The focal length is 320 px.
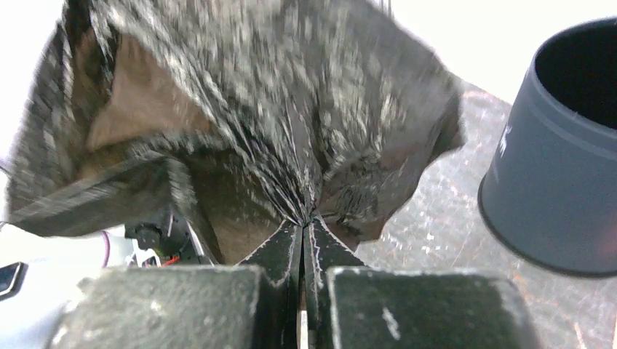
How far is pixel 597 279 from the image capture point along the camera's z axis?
437 mm

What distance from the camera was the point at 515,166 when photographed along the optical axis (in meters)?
0.406

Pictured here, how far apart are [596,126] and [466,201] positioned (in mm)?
278

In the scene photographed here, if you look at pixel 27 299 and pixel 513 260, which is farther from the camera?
pixel 27 299

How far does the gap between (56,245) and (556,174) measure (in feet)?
3.047

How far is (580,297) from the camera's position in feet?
1.408

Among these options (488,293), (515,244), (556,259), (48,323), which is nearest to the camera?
(488,293)

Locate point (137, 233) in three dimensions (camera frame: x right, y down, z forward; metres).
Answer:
(-0.282, 0.097, 0.520)

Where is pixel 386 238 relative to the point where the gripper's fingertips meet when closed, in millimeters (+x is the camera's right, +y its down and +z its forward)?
(140, 93, 395)

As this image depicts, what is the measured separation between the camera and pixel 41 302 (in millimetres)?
619

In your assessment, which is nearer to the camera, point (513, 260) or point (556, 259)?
point (556, 259)

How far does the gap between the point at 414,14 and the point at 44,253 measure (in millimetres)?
1059

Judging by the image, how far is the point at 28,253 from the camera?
0.706 meters

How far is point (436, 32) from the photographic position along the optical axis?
0.785m

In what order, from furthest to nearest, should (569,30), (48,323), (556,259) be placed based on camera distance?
1. (48,323)
2. (556,259)
3. (569,30)

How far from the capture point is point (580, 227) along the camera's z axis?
0.374m

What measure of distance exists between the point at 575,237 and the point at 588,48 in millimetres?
237

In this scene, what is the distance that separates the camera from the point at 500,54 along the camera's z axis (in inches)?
26.03

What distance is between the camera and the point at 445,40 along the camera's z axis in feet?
2.525

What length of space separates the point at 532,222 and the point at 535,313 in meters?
0.128

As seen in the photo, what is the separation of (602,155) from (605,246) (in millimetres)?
158

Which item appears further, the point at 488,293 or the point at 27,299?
the point at 27,299

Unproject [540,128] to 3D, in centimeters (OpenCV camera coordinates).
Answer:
(25.5, -5.2, 34.0)

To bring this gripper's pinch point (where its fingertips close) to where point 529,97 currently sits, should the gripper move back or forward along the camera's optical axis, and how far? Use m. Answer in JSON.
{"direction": "forward", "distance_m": 0.202}

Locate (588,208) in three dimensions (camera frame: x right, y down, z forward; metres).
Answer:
(0.313, 0.036, 0.345)

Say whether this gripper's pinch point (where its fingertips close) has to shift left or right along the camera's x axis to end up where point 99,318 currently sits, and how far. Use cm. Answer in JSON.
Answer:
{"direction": "left", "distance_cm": 1.9}

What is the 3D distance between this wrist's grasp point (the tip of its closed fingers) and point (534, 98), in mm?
330
